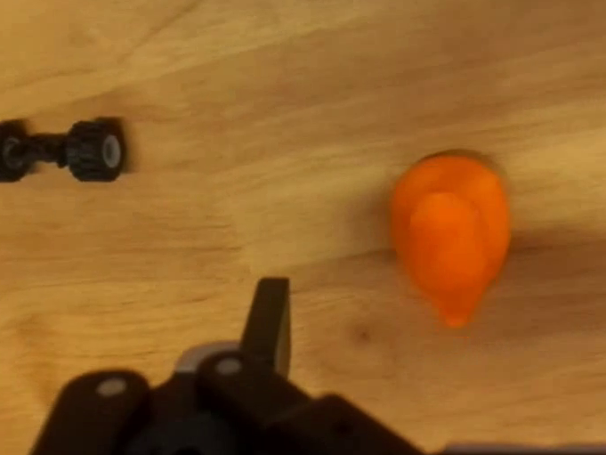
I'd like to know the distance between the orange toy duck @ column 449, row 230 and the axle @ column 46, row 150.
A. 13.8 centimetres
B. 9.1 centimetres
A. 13.8 centimetres
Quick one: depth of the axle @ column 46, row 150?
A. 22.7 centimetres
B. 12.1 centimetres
A. 22.7 centimetres
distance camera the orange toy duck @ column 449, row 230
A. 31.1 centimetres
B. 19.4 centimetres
B. 19.4 centimetres
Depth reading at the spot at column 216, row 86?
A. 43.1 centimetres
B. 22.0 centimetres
B. 22.0 centimetres
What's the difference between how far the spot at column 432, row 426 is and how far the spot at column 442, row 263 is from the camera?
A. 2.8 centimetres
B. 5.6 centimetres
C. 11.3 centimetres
B. 5.6 centimetres
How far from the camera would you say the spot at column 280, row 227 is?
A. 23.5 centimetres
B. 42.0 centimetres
A. 23.5 centimetres
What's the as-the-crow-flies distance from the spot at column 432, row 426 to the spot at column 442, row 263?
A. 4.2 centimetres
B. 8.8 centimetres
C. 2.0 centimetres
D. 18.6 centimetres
B. 8.8 centimetres
